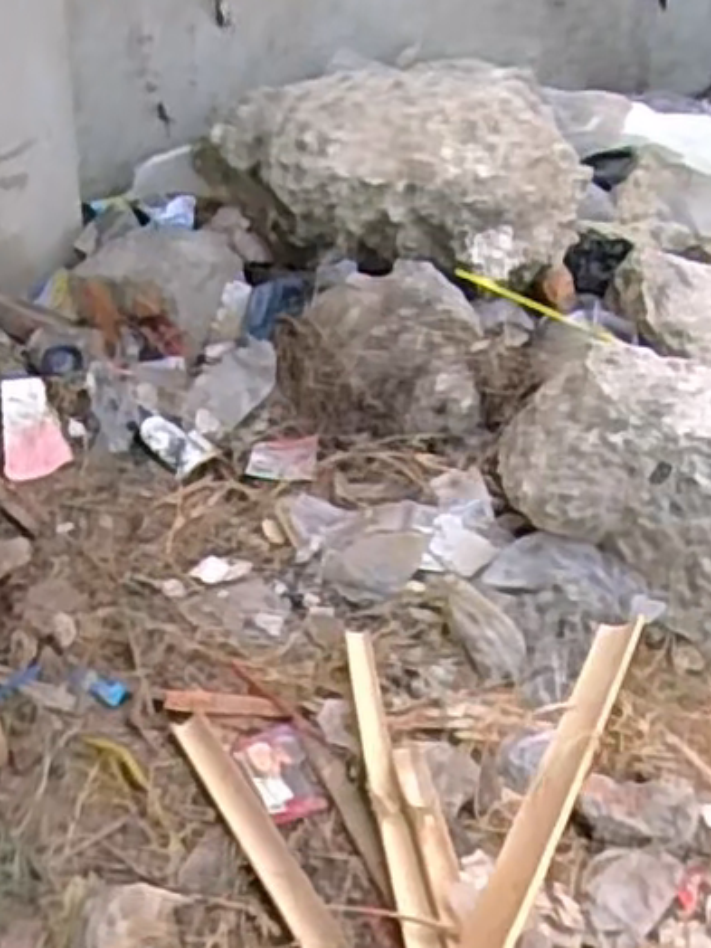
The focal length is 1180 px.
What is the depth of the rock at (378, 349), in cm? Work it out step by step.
Endpoints: (274, 342), (484, 341)
True span ≈ 23.9 cm
Apparent span = sqrt((484 - 274)^2 + (342 - 341)^2) = 210 px
Distance = focal length * true span / apparent span = 1180 * 23.9 / 210 = 134.3 cm
